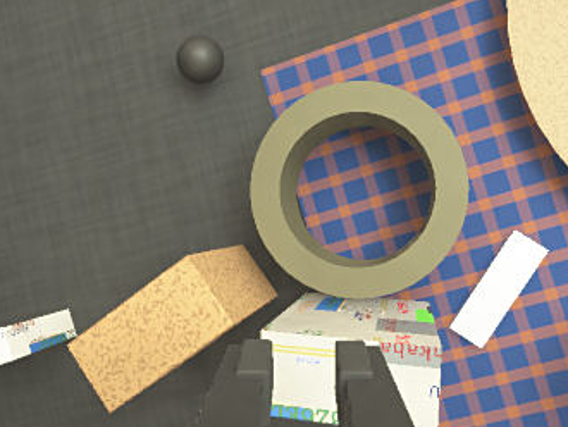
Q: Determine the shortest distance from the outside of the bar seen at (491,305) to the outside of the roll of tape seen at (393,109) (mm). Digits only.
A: 27
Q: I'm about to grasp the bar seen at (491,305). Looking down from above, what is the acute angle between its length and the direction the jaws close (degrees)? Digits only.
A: 58
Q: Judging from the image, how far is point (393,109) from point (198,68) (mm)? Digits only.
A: 115
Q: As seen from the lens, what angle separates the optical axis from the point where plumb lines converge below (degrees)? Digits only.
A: 12
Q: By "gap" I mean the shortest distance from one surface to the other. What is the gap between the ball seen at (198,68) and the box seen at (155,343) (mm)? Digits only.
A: 96
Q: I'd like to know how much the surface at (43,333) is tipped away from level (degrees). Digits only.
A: 90
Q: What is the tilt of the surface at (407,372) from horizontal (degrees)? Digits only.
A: 0
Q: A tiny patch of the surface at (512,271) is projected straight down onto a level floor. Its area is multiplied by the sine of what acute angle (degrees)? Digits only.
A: 90
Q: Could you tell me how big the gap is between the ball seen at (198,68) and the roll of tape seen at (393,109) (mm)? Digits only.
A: 54
